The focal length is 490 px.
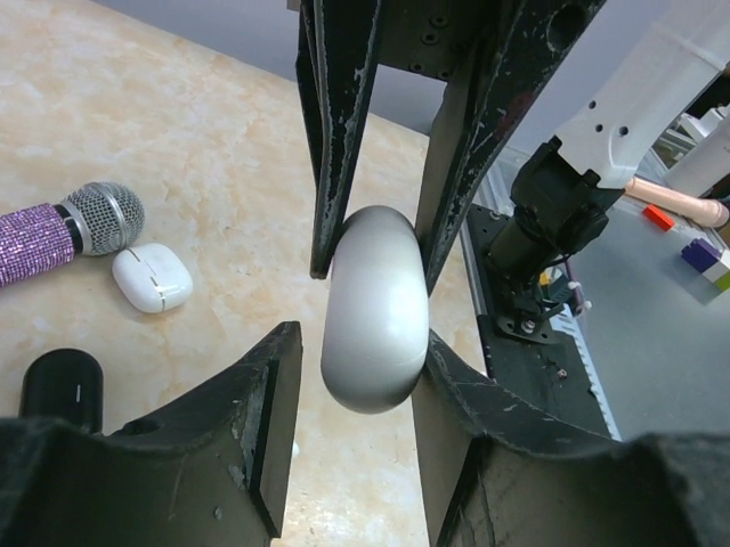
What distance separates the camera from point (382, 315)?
11.2 cm

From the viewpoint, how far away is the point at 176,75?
1.797ft

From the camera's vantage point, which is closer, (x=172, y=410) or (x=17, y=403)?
(x=172, y=410)

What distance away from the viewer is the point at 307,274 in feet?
1.399

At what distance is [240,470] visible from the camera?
92 millimetres

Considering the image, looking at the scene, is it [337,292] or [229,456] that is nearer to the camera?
[229,456]

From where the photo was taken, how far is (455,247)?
21.60 inches

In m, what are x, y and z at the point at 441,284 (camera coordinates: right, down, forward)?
(0.076, 0.011, 0.494)

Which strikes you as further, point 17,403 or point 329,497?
point 329,497

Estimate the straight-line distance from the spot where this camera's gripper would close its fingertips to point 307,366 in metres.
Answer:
0.224

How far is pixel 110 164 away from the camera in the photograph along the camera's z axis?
16.31 inches

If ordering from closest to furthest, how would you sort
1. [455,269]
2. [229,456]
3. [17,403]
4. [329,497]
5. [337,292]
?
[229,456] < [337,292] < [17,403] < [329,497] < [455,269]

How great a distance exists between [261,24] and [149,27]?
14.0cm

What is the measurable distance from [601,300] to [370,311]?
55.9 centimetres

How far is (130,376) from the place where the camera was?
302 millimetres

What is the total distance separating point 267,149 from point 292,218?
104 millimetres

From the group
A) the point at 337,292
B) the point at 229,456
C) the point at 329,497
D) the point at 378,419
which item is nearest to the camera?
the point at 229,456

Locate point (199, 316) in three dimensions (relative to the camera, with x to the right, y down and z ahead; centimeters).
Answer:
(-12.0, 3.1, 35.2)

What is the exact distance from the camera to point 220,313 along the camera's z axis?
1.188ft

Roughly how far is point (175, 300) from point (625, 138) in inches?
14.61

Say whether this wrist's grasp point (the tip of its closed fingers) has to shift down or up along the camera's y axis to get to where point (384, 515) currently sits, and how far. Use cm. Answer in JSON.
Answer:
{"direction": "down", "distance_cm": 13.5}

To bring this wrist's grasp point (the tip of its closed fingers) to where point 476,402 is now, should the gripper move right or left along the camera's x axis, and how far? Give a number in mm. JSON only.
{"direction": "right", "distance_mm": 25}

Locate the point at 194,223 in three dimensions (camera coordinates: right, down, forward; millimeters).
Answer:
(-143, -42, 409)

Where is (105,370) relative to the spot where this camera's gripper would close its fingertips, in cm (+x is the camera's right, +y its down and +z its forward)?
(-15.6, 4.1, 14.9)

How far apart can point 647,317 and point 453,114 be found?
0.583 m

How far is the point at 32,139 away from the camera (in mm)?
397

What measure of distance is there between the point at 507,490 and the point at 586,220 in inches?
16.33
